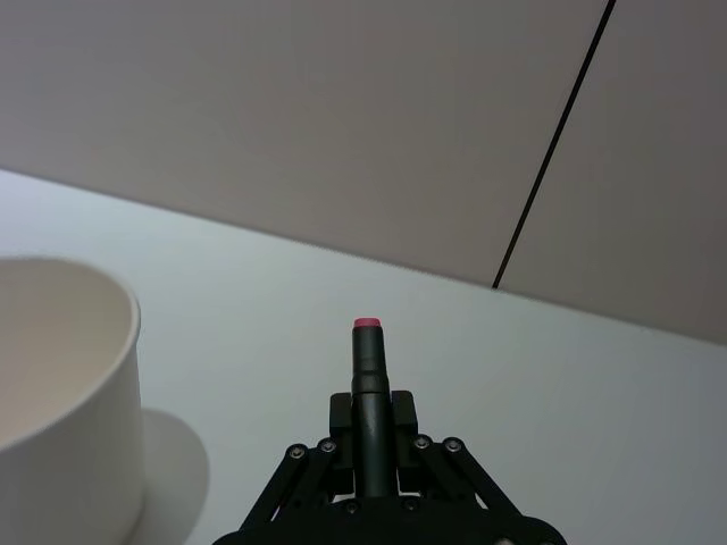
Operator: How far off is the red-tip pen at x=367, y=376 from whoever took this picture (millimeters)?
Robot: The depth is 160 millimeters.
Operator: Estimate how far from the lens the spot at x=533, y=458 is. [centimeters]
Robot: Close to 28.5 centimeters.
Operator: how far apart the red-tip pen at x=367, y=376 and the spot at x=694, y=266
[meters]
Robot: I'd say 0.309 meters.
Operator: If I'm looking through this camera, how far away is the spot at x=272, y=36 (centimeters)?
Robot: I'd estimate 31.4 centimeters.
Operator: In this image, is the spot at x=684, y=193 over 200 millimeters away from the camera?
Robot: Yes.
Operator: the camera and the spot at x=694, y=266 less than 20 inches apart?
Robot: Yes.
